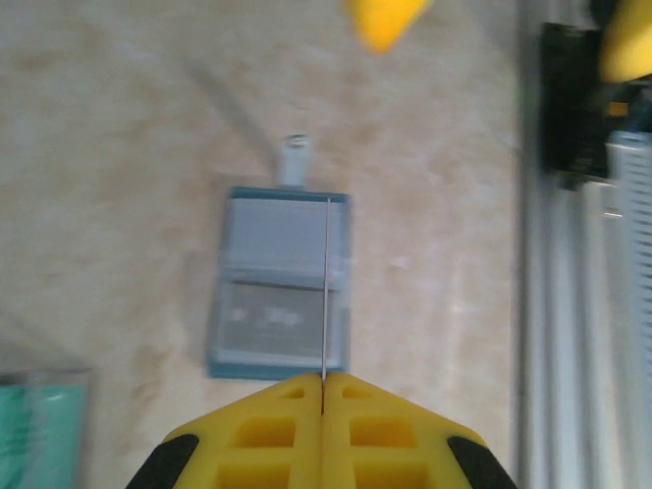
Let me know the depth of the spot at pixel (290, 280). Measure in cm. ~32 centimetres.
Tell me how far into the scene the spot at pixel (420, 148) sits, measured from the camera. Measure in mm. ~385 millimetres.
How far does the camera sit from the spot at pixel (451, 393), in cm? ~31 centimetres.
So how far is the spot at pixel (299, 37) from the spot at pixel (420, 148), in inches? ~7 inches.
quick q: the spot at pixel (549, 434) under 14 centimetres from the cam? No.
